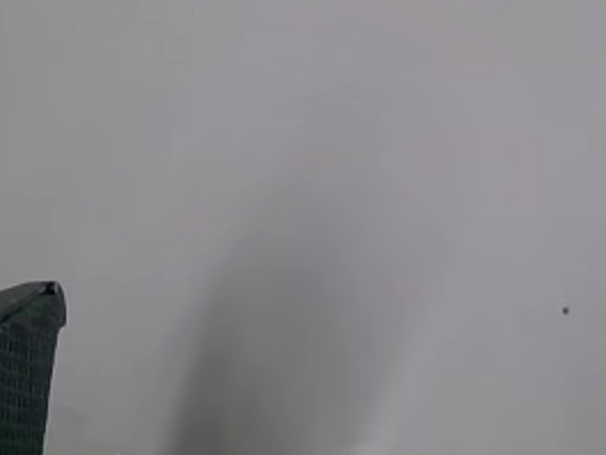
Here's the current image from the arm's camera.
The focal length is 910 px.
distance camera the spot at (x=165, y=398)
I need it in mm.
136 mm
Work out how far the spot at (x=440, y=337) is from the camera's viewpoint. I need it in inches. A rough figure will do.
6 in
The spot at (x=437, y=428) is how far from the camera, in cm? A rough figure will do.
14 cm
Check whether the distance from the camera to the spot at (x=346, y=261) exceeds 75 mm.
Yes
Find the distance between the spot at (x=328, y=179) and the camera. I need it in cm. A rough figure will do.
17 cm
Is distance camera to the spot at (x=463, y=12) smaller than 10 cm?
No
